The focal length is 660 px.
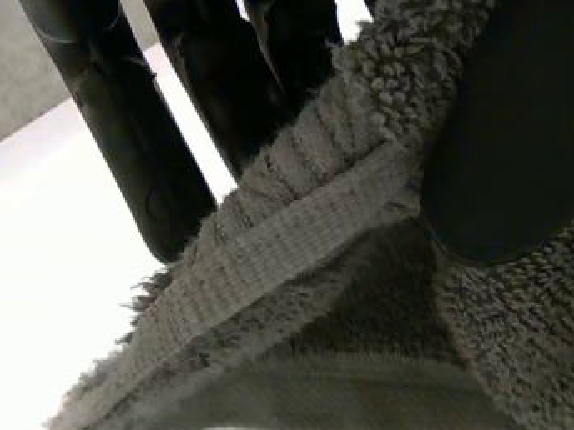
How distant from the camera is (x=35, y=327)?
0.311m

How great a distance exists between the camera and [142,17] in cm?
69.0

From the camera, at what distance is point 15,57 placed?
0.661 meters

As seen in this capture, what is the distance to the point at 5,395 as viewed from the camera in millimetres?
276

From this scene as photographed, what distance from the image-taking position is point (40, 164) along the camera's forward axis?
1.729 ft

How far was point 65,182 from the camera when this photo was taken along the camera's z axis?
1.499 feet
